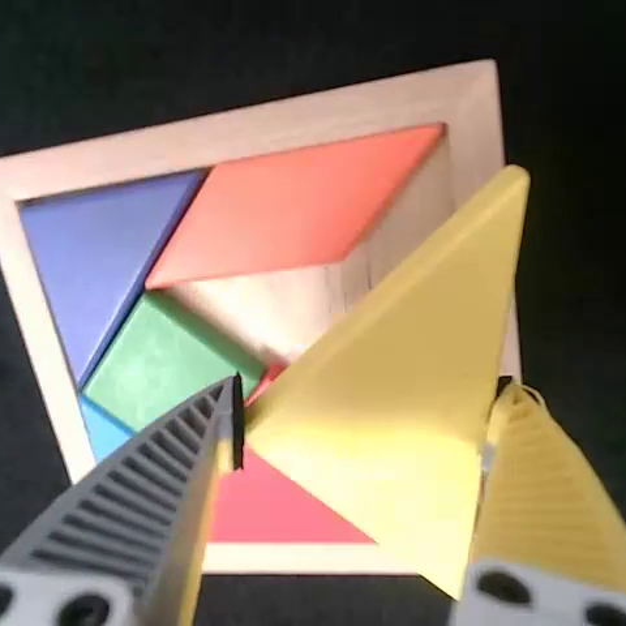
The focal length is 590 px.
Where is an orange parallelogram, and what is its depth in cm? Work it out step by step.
Location: (298, 201)
Edge pixels: (285, 151), (305, 266)
Size in pixels = sqrt((305 - 285)^2 + (266 - 151)^2) = 117 px
Physical size: about 2.6 cm
Distance from the camera = focal length * physical size / size in pixels = 590 * 2.6 / 117 = 13.1 cm
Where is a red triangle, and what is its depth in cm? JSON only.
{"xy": [279, 501], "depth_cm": 16.0}
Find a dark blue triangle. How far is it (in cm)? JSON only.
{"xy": [97, 249], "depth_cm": 14.7}
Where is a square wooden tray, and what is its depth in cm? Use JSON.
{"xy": [227, 131], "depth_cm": 13.2}
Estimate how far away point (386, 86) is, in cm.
12.4
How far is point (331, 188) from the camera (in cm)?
13.1
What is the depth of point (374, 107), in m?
0.126
